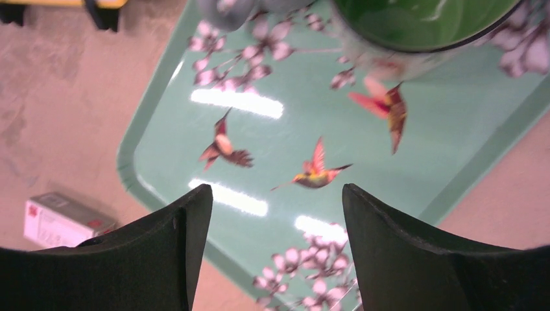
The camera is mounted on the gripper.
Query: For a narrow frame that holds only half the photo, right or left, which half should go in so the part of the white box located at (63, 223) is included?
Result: left
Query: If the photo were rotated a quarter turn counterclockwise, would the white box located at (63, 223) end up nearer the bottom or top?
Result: bottom
